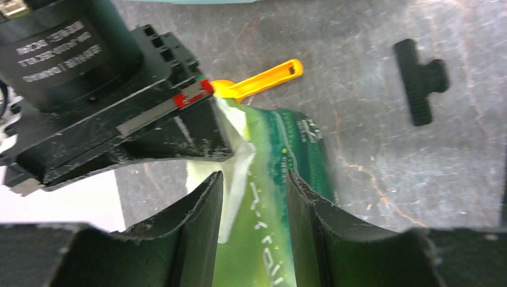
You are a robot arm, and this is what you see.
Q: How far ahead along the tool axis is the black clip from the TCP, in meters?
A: 0.162
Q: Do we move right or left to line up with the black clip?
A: right
